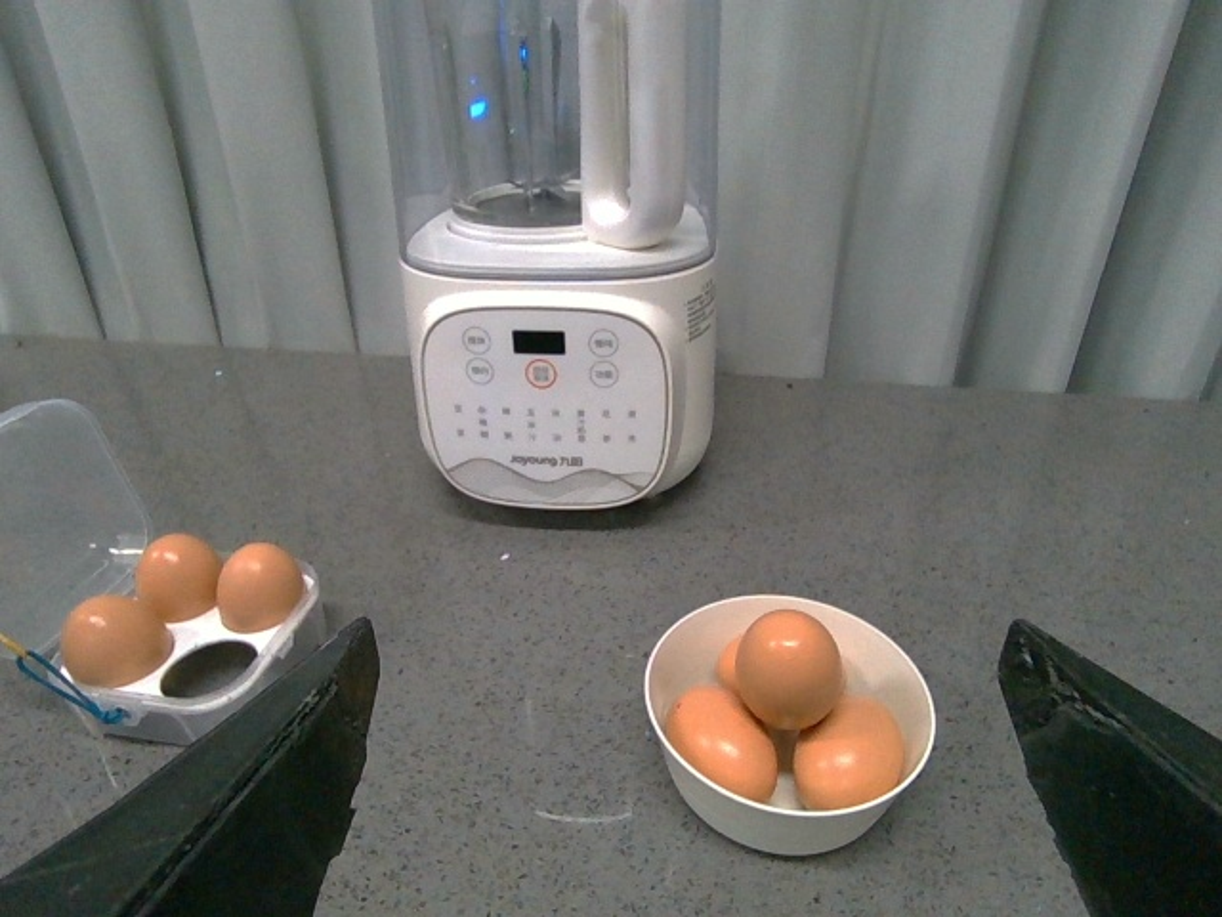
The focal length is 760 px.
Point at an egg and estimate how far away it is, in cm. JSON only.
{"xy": [850, 755], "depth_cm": 30.4}
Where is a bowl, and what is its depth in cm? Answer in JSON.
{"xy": [774, 826], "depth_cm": 28.8}
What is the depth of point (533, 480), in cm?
48.4
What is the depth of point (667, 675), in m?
0.350
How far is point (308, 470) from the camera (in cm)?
58.7
